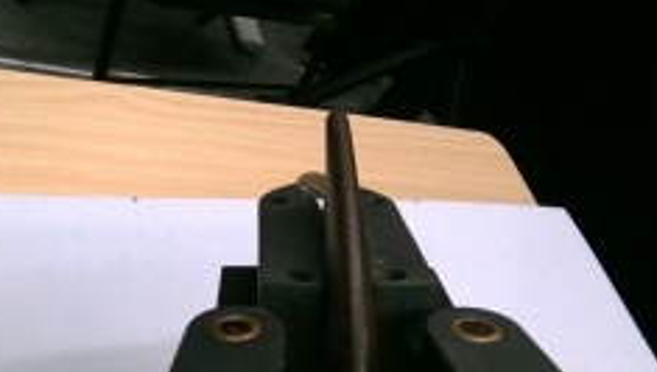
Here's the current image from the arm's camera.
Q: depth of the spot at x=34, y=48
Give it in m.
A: Roughly 1.166 meters
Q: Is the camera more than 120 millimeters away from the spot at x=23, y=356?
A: Yep
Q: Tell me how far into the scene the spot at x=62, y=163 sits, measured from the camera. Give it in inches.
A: Roughly 12.5 inches
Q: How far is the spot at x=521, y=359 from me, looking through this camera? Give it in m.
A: Roughly 0.071 meters
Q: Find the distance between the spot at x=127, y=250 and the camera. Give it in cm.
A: Roughly 28.6 centimeters
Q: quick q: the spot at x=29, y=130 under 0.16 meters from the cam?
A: Nope
